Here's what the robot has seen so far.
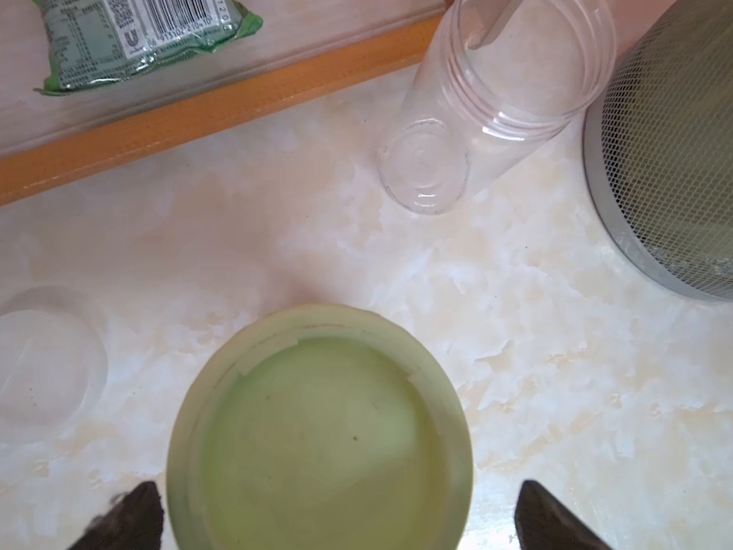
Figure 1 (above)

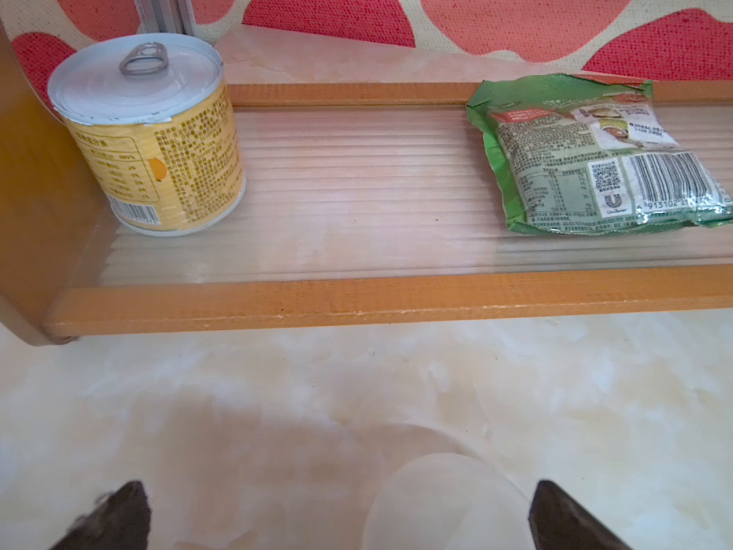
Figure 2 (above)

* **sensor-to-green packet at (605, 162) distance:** 20.3 centimetres
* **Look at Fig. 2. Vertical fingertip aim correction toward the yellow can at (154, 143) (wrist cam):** Up
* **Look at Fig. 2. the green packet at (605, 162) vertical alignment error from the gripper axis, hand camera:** Up: 4.8 centimetres
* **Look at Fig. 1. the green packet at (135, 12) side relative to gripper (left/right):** Left
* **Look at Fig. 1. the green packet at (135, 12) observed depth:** 20.3 centimetres
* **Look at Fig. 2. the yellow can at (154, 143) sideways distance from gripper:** Left: 8.0 centimetres
